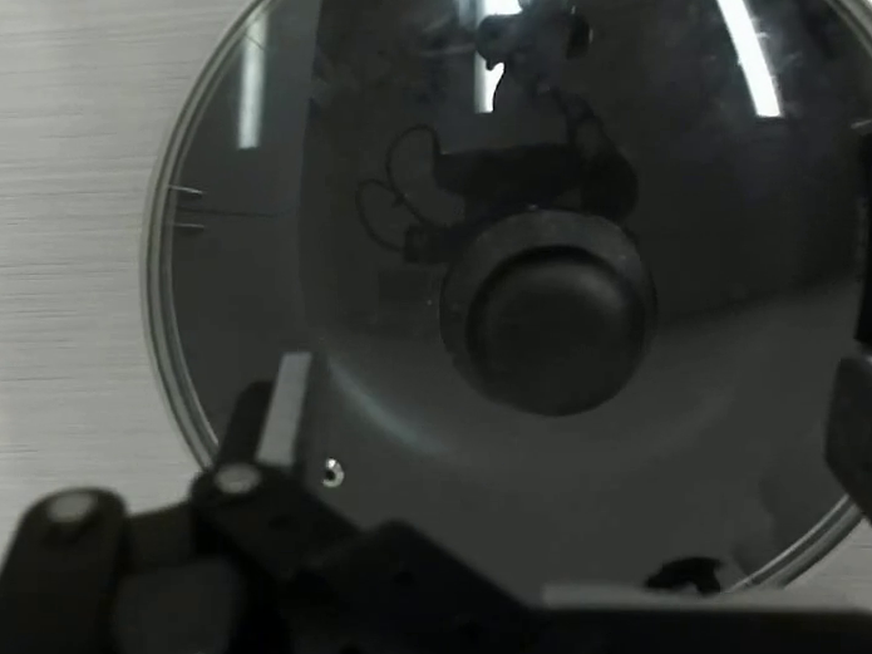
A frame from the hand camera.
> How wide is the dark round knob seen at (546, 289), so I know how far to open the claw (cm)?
5.5 centimetres, roughly.
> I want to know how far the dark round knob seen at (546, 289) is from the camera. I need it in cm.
23.9 centimetres from the camera.
